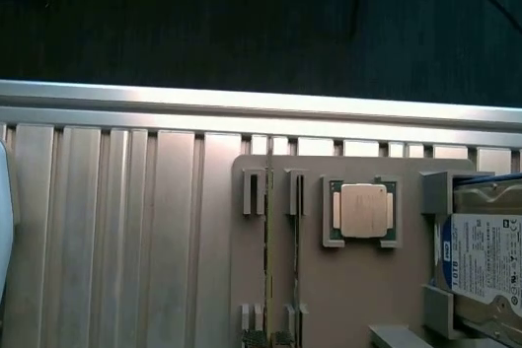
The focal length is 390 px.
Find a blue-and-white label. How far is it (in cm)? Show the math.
Location: (490, 251)
Opposite edges: (492, 215), (492, 302)
Size in pixels = 302 - 215 = 87 px
Real size: about 5.6 cm
Depth = focal length * real size / size in pixels = 390 * 5.6 / 87 = 25.1 cm
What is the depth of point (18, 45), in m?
1.153
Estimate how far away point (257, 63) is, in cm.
119.2
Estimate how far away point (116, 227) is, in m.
0.325
